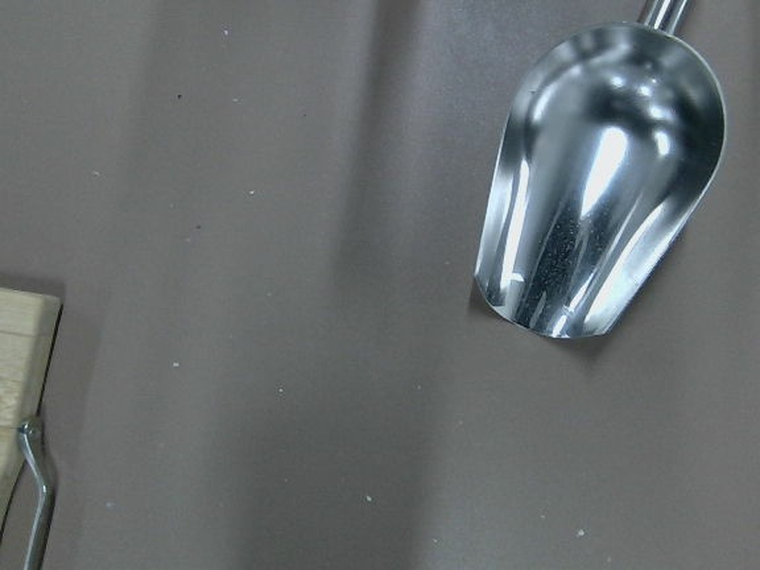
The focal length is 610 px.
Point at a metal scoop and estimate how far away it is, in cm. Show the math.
Pixel: (614, 137)
Edge pixels: (515, 98), (716, 165)
Apparent span = √((716 − 515)² + (165 − 98)²) = 212 px
Actual span ≈ 9.7 cm
Depth = focal length × actual span / apparent span = 610 × 9.7 / 212 = 27.9 cm
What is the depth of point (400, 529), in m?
0.30
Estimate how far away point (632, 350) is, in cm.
30.5
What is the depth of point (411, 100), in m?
0.33
